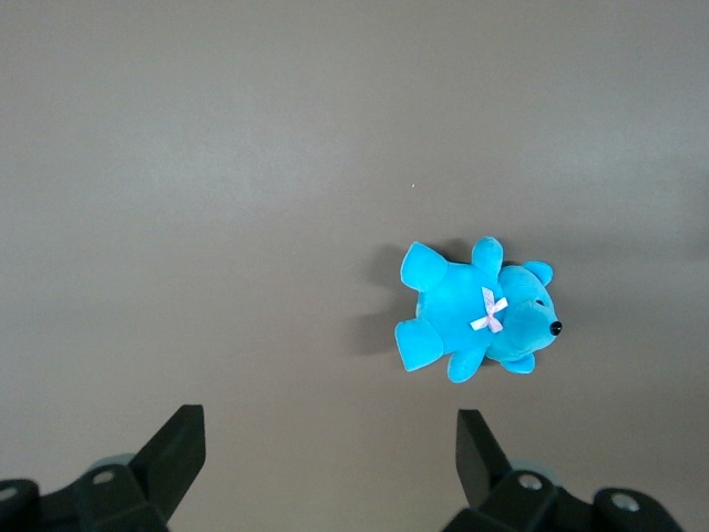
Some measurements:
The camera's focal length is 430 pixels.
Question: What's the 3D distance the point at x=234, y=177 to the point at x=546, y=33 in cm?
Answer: 40.7 centimeters

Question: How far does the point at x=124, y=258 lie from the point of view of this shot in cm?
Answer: 55.5 centimeters

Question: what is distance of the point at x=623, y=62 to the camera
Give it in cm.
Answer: 49.7 centimeters

